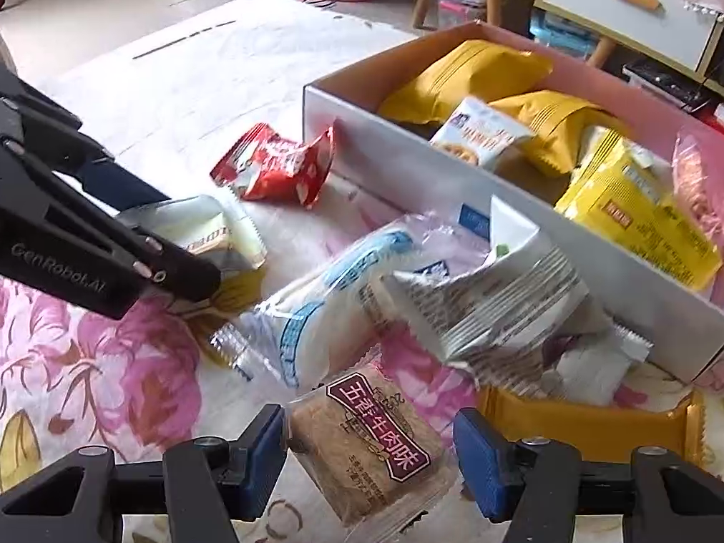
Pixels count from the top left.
1. Find the distance between the small red packet at 266,164 and the brown packet at 378,461. Use inches. Digits only.
7.5
2. Does the brown packet at 378,461 fit in 2 inches of space side to side?
yes
3. Can you tell me whether the brown packet at 378,461 or the small red packet at 266,164 is closer to the camera?
brown packet
4. Depth of the pink box from the viewer? Use inches. Digits only.
10.6
